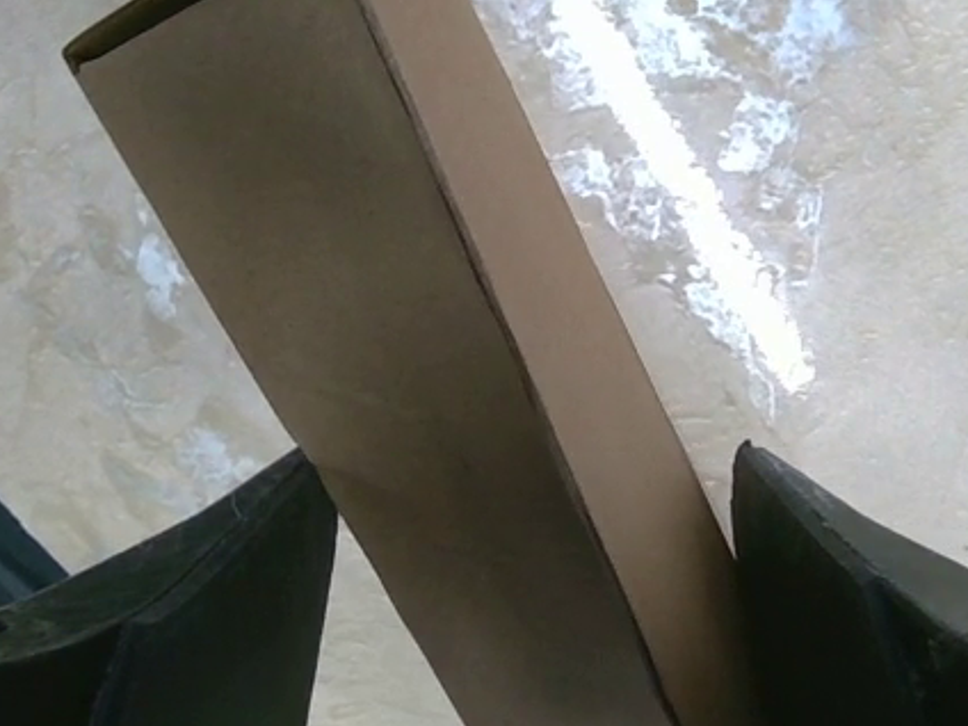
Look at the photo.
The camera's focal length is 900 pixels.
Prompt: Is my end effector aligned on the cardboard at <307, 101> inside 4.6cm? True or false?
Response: false

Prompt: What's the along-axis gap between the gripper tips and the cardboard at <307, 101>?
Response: around 12mm

